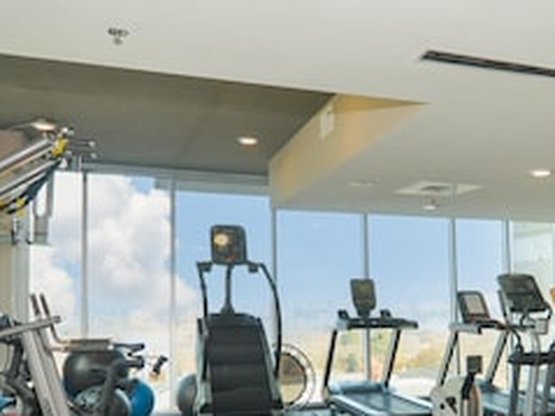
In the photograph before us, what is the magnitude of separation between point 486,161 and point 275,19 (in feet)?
8.93

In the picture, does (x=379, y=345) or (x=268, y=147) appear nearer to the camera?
(x=268, y=147)

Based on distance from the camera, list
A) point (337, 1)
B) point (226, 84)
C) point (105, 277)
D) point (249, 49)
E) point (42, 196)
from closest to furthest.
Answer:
1. point (337, 1)
2. point (249, 49)
3. point (226, 84)
4. point (42, 196)
5. point (105, 277)

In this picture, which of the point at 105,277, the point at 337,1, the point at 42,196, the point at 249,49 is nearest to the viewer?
the point at 337,1

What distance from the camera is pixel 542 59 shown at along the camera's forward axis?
2821 millimetres

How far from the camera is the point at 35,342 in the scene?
132 inches

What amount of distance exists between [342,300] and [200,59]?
18.6ft

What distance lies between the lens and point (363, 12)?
8.17 ft

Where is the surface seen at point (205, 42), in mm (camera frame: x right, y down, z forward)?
(-265, -645, 2897)

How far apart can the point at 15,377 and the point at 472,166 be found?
11.8ft

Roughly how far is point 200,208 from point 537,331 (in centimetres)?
426

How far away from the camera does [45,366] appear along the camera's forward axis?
335 centimetres

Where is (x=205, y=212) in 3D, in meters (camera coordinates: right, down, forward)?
(-0.80, 0.10, 8.13)

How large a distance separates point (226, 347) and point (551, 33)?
4.58 m

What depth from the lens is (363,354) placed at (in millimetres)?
8429

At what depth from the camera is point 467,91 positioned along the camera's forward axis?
130 inches

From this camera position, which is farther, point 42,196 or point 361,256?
point 361,256

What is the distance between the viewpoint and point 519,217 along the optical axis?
7.90 m

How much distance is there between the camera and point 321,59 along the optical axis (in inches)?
117

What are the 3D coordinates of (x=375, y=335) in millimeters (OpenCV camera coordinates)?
(1283, 1668, 8404)

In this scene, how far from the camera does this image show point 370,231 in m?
8.49

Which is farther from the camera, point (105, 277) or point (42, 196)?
point (105, 277)

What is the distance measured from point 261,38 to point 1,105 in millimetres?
3991
